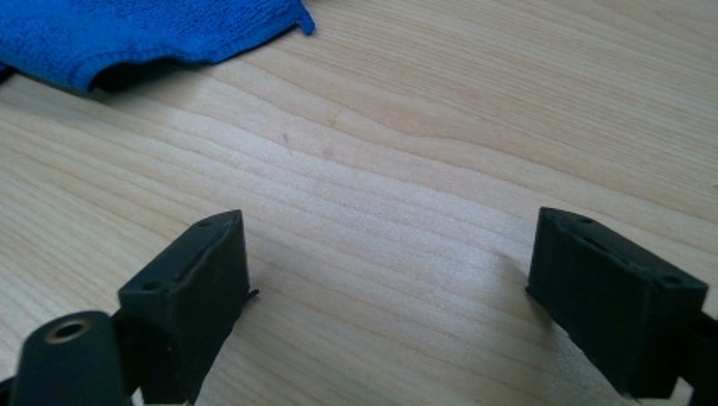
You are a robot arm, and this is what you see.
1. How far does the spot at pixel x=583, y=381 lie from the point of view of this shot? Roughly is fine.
9 centimetres
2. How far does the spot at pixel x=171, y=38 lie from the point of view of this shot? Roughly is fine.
15 centimetres
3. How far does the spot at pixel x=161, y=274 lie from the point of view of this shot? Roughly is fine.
6 centimetres
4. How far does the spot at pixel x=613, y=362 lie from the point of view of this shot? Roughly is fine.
7 centimetres
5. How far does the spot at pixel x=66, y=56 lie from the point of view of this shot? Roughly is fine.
13 centimetres
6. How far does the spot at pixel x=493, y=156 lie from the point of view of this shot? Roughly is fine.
12 centimetres
